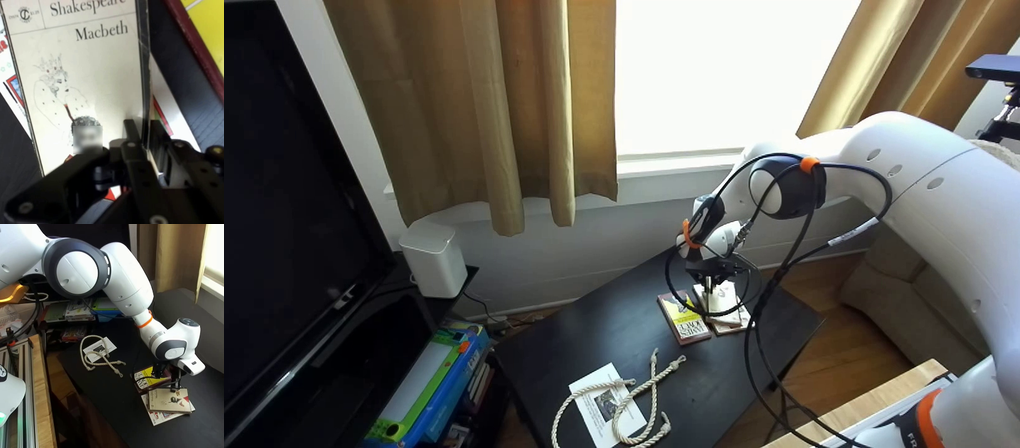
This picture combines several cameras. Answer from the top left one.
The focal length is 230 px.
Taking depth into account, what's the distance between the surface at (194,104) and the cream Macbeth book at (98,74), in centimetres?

Roughly 8.3 centimetres.

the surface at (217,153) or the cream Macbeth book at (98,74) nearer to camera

The surface at (217,153).

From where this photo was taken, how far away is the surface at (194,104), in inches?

Roughly 7.6 inches.

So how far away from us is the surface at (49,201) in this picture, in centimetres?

Roughly 8.4 centimetres.

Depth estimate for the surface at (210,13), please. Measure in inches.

Roughly 6.5 inches.

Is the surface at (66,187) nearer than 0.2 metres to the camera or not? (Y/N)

Y.

